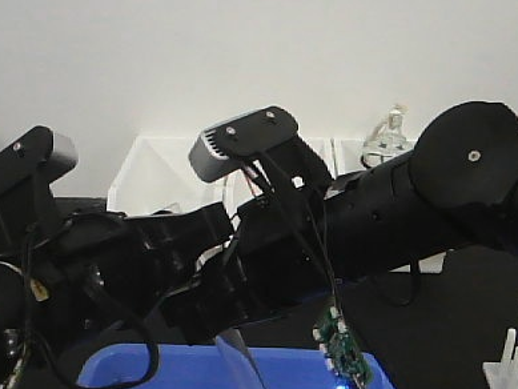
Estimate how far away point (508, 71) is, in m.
1.006
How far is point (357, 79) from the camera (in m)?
1.009
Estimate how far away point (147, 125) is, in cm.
104.6
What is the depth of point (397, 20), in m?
0.973
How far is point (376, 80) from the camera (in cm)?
100.9
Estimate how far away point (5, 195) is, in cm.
36.7
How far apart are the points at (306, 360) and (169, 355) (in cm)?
15.2
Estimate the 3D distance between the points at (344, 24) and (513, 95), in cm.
28.8
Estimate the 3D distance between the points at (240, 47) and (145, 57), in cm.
14.5
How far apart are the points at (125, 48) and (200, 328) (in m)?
0.727
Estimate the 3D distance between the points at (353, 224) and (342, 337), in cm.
5.9
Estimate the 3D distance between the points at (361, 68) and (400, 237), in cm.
69.8
